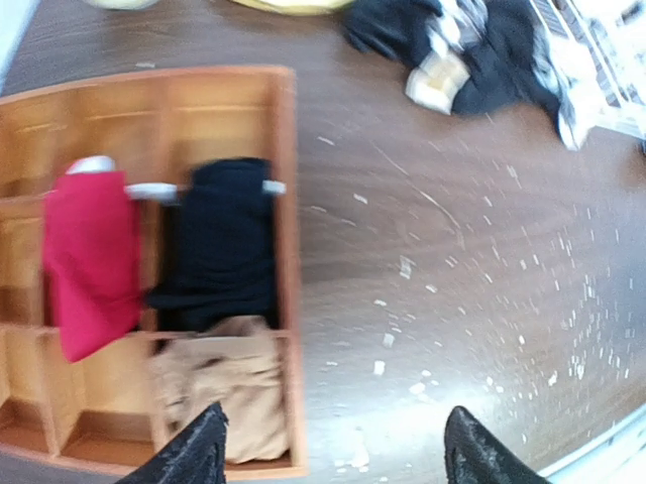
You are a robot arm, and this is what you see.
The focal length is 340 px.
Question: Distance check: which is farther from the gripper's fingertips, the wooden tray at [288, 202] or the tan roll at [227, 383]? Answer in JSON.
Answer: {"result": "wooden tray"}

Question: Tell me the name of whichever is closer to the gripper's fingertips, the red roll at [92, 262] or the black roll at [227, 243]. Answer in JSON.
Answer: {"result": "black roll"}

